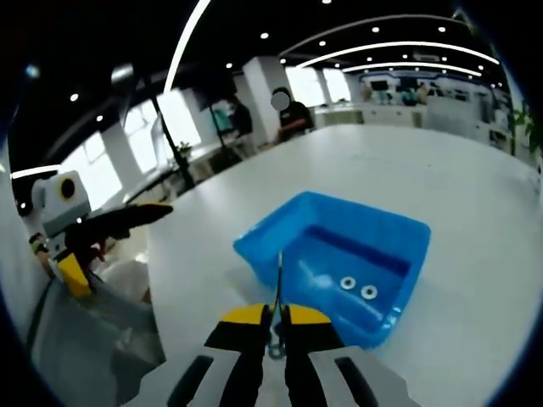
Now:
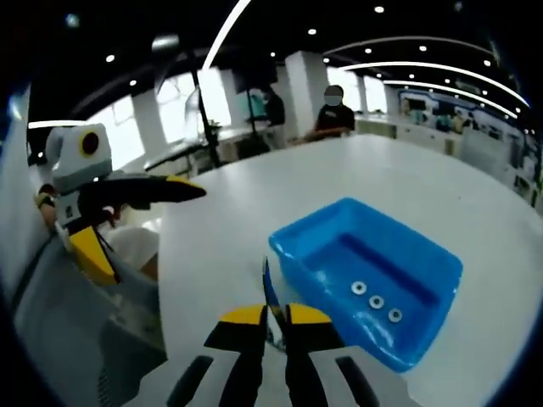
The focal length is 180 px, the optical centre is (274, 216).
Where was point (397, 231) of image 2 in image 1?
[356, 213]
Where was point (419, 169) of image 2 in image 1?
[384, 147]
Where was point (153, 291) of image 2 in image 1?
[149, 313]
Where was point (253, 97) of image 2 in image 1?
[216, 112]
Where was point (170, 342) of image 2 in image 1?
[170, 353]
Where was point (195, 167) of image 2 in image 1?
[173, 191]
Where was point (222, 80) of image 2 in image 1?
[185, 100]
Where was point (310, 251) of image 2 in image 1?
[279, 248]
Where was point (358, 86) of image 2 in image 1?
[318, 80]
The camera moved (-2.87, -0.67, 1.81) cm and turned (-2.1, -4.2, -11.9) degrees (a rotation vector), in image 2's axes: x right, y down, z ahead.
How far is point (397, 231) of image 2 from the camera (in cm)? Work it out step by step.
Same point in image 1: (356, 213)
Lens distortion: too large to triangulate
Depth by eye ≈ 16.0 cm
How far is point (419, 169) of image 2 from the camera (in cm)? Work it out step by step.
Same point in image 1: (384, 147)
Lens distortion: too large to triangulate
Depth by eye ≈ 40.9 cm
